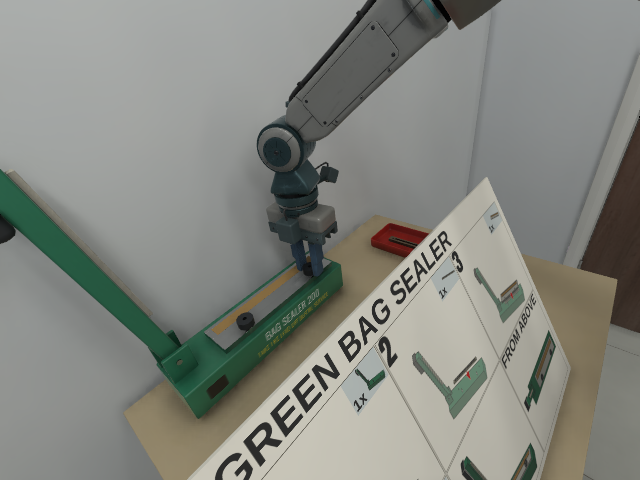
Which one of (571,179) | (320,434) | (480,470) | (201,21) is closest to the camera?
(320,434)

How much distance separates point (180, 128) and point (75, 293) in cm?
25.8

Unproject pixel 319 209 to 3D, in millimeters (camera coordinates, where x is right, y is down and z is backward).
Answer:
(-1, -48, -493)

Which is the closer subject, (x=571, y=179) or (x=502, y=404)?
(x=502, y=404)

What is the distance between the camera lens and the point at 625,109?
3.412ft

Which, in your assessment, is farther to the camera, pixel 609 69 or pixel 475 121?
pixel 475 121

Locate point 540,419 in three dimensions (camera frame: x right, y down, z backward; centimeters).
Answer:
(25.7, 20.9, -36.7)

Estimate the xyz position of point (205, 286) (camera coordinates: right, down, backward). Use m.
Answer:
(-0.201, 0.081, -0.552)

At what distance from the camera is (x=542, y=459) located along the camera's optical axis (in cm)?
35.4

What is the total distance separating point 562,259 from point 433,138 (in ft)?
2.878

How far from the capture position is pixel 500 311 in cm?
35.6

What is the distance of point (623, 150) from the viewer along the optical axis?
110.2 cm

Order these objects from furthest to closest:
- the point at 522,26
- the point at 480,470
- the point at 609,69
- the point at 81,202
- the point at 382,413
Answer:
the point at 522,26 > the point at 609,69 > the point at 81,202 > the point at 480,470 > the point at 382,413

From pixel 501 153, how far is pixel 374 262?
1022mm

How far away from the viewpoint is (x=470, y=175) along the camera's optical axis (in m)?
1.494

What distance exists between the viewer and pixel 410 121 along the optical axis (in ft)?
3.061

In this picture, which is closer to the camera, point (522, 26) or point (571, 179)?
point (522, 26)

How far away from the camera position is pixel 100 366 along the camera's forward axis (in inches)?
17.91

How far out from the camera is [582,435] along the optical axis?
1.239 feet

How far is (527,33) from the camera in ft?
3.671

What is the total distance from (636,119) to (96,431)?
165.0 cm

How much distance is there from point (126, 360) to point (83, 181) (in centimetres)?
27.5

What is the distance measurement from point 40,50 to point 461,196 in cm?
152.3
